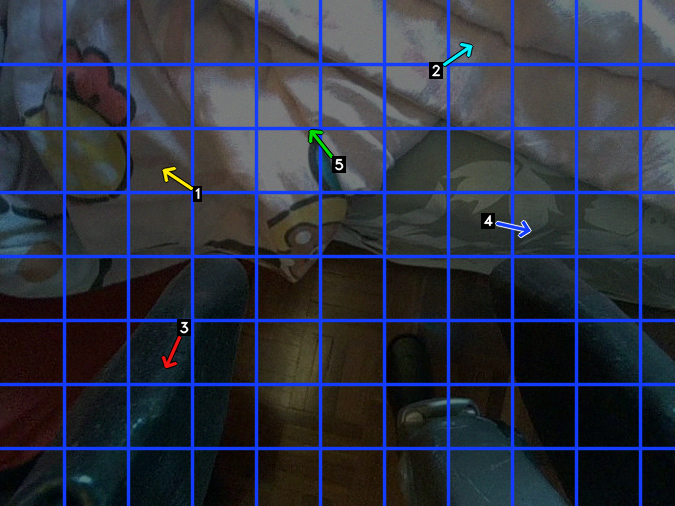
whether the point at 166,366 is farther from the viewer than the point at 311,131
no

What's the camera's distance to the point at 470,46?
8.7 inches

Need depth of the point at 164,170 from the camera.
9.9 inches

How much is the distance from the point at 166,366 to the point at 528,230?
11.0 inches

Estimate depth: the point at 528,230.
11.4 inches

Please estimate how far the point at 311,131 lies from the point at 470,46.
3.8 inches

